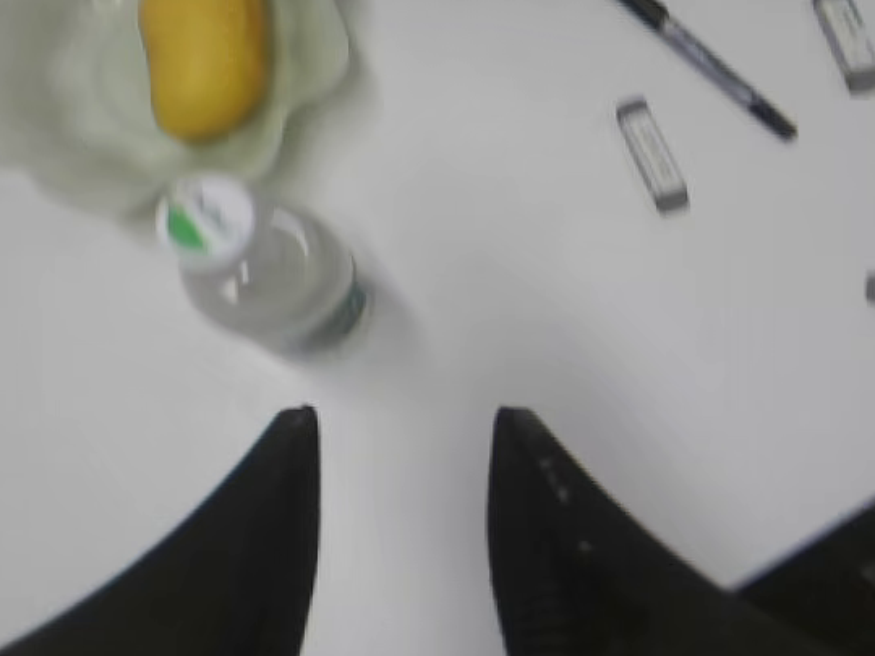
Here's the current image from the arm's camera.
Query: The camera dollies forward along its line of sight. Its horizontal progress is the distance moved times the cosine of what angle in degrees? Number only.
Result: 79
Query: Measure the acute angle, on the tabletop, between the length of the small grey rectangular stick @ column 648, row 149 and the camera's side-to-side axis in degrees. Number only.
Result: 70
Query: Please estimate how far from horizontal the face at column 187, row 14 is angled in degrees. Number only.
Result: 8
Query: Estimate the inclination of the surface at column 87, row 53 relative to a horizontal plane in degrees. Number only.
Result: 9
